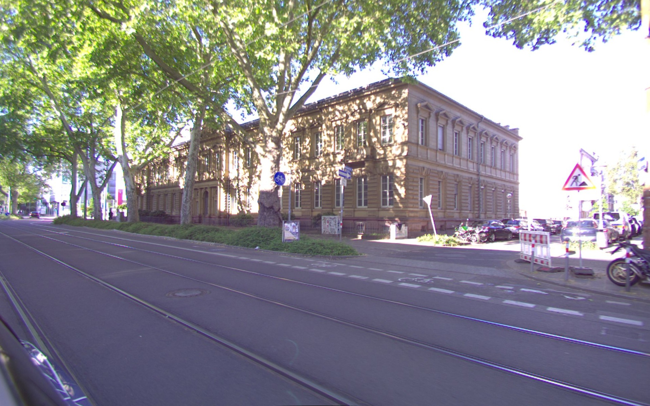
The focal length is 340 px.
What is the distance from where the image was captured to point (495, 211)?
33686mm

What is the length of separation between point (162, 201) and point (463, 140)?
4153 cm

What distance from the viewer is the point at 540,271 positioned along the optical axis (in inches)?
373

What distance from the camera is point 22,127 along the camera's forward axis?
125ft

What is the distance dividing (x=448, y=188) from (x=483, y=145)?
8.86 m

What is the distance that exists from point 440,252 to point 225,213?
27.7 m

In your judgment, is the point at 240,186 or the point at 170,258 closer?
the point at 170,258

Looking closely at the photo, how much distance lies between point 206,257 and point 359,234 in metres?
14.3

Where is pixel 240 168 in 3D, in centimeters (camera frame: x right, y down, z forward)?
(-866, -348, 3664)

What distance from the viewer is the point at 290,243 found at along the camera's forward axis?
1396cm

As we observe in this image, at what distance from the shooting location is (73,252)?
41.9ft

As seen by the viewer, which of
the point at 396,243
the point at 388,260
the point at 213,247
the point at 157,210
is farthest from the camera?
the point at 157,210

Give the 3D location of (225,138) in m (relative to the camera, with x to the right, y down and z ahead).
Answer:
(-10.57, -6.86, 37.70)

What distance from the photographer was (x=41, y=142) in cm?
3961

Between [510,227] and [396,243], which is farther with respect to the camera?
[510,227]

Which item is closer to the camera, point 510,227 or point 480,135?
point 510,227

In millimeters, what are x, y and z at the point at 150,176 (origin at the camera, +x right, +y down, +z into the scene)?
(-26675, -3826, 53105)

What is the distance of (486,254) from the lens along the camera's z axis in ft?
45.7

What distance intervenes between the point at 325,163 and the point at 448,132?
10.0m

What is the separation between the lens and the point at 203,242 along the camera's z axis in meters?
17.9

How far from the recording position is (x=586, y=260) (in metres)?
12.1

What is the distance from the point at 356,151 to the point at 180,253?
49.7 feet

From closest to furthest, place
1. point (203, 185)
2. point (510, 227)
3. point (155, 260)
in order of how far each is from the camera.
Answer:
1. point (155, 260)
2. point (510, 227)
3. point (203, 185)
